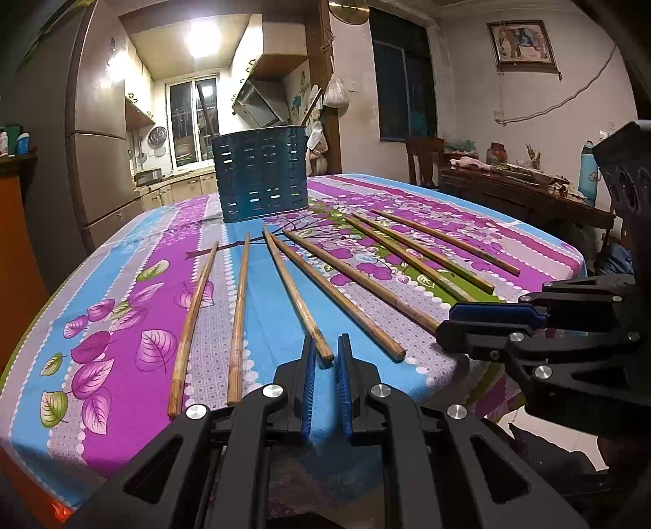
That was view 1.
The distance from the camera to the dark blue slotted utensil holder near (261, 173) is 351 millimeters.
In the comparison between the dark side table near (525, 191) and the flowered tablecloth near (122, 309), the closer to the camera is the flowered tablecloth.
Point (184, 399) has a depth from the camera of 103 millimeters.
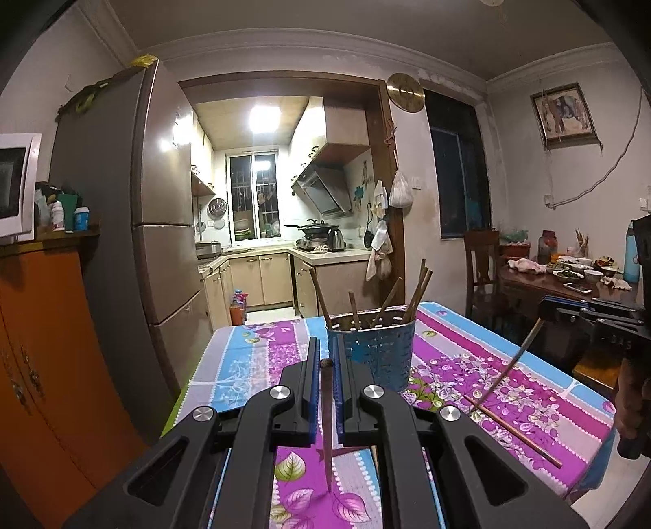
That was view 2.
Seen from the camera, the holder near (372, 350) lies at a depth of 380 millimeters.
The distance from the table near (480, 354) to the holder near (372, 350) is 310 millimeters.
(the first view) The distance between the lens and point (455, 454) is 48 millimeters.
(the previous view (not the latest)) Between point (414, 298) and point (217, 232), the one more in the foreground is point (414, 298).
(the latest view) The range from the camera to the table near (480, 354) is 482 millimeters.
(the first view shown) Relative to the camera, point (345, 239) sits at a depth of 278 millimeters.
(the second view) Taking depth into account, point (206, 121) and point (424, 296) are 2766 millimeters apart.
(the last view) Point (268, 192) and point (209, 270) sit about 2105 millimeters from each other.
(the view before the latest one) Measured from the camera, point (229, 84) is 2597 millimeters away.
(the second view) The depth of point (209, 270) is 1829 millimeters.
